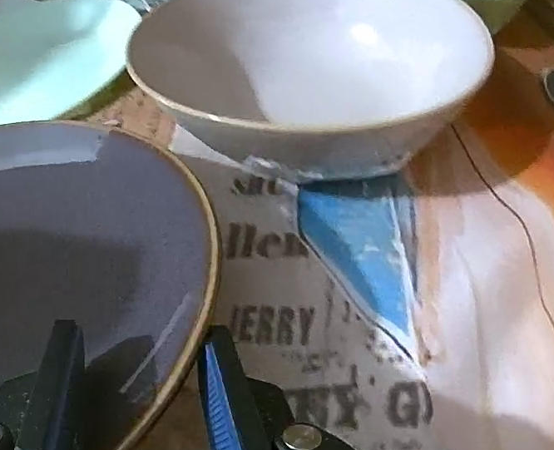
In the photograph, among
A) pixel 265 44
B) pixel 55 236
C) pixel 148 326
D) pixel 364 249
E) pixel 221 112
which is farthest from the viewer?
pixel 265 44

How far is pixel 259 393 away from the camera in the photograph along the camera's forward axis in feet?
0.32

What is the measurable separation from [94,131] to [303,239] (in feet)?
0.29

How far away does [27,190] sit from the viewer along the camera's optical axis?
0.17m

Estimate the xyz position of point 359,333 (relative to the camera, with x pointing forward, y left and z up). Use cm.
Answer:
(16.3, -2.8, -3.4)

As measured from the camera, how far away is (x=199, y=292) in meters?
0.12

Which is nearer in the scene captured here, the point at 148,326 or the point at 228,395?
the point at 228,395

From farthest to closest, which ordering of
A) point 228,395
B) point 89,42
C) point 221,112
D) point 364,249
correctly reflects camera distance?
point 89,42 > point 221,112 > point 364,249 > point 228,395

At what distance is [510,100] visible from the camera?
0.818 ft

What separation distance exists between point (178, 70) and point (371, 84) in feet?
0.32

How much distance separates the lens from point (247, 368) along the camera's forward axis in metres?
0.16

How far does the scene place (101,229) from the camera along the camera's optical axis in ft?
0.51

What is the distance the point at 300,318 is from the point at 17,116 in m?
0.21

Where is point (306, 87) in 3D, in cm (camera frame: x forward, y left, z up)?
(25.6, -1.7, 6.9)

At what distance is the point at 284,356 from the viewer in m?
0.16

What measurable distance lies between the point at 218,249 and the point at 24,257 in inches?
2.81

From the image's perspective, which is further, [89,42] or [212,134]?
[89,42]

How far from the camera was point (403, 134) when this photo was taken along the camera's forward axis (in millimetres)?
163

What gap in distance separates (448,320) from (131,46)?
0.16 m

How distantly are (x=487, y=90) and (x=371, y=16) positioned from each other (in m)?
0.07

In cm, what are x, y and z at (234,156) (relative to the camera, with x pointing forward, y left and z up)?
(18.9, 1.5, 2.5)

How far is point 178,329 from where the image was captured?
4.66 inches

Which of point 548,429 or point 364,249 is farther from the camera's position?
point 364,249
